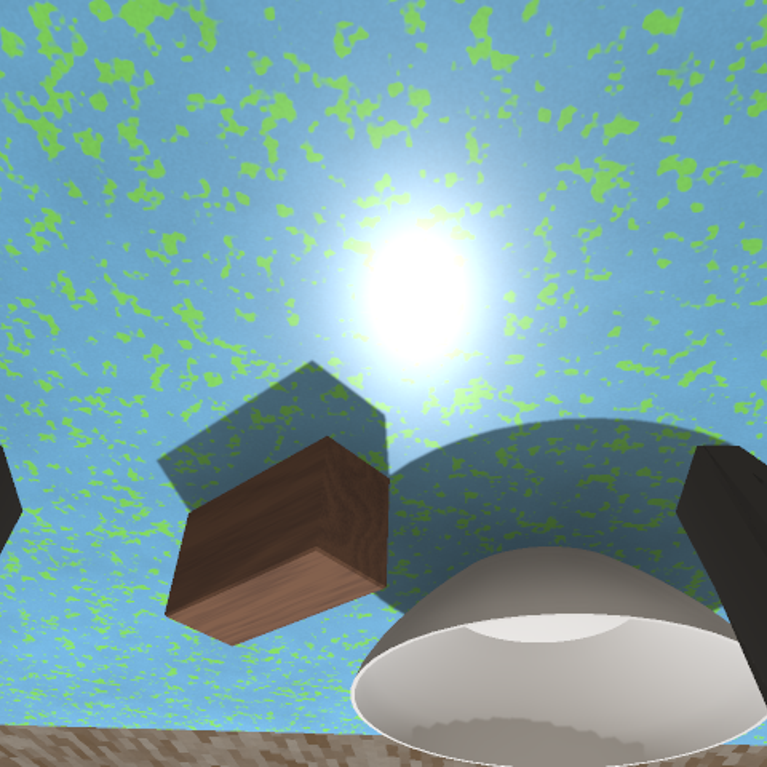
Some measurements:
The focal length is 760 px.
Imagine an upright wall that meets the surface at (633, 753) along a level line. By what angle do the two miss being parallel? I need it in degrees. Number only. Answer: 23
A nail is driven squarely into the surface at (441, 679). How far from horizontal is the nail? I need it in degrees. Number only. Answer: 43
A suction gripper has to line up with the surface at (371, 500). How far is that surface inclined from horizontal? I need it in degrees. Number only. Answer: 90
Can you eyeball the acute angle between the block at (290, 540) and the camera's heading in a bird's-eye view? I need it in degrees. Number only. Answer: 47
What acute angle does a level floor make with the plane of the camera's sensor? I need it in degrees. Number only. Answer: 48
